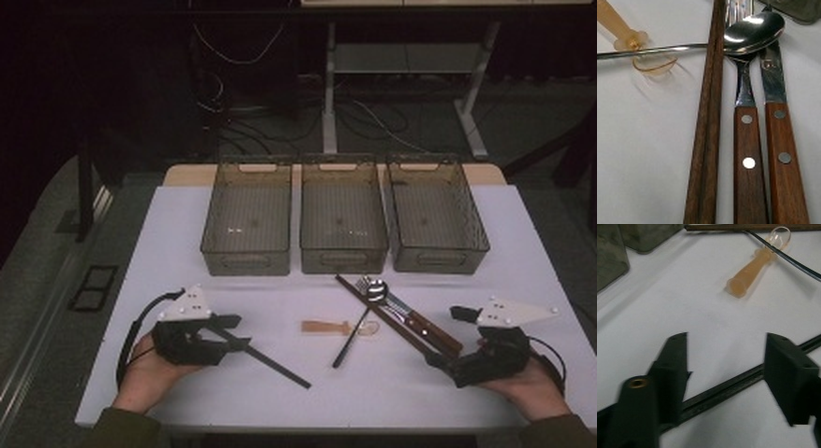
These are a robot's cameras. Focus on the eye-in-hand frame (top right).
viewer distance to pixel (602, 117): 175 mm
depth reading for the fork @ (747, 133): 154 mm
pixel (803, 114) vs the knife @ (783, 153) closest: The knife @ (783, 153)
pixel (805, 93) distance from lens: 182 mm
pixel (765, 133) distance to camera: 163 mm
